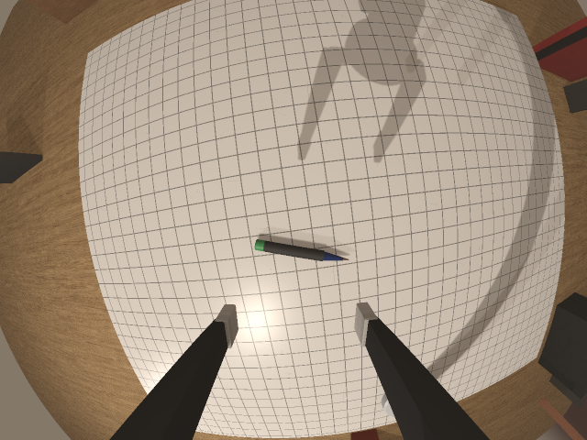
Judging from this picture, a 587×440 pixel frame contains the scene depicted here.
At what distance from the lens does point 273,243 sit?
0.28m

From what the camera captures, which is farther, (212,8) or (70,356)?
(70,356)

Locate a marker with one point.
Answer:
(295, 251)

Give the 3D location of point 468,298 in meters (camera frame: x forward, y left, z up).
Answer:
(0.284, -0.265, -0.119)

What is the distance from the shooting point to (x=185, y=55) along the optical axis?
0.26 m

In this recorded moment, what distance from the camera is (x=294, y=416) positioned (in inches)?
12.60

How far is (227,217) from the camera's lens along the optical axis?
0.929ft

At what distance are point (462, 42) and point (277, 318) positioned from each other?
19.81 inches

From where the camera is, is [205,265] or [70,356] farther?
[70,356]

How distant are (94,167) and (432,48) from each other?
544 mm

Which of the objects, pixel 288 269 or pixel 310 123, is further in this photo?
pixel 288 269

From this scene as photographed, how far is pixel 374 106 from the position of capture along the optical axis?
26.1 centimetres

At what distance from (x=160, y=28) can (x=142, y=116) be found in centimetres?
15.7

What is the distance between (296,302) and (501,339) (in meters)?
0.41

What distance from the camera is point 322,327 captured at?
0.30 meters

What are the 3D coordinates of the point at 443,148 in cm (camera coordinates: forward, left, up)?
(26.2, -19.6, 9.4)

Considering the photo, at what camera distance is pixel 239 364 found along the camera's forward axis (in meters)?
0.31

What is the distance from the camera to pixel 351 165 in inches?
10.65
